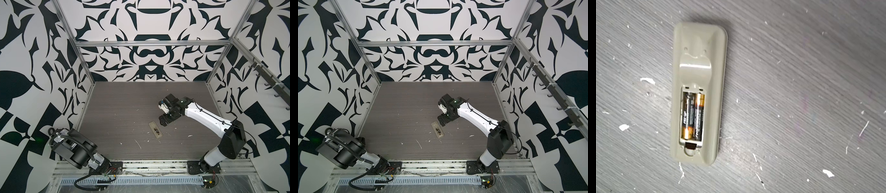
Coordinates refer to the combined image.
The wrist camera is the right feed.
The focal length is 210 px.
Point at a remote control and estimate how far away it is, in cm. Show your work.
Position in the image: (699, 56)
Edges: (692, 163), (701, 23)
Size in the image = √((701 - 692)² + (163 - 23)²) = 140 px
Actual size ≈ 12.7 cm
Depth = focal length × actual size / size in the image = 210 × 12.7 / 140 = 19.1 cm
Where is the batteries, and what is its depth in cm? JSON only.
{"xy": [692, 117], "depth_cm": 20.6}
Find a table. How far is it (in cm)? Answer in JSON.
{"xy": [882, 39], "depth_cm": 19.1}
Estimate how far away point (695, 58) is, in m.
0.190
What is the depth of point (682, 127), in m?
0.208
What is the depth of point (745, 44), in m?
0.204
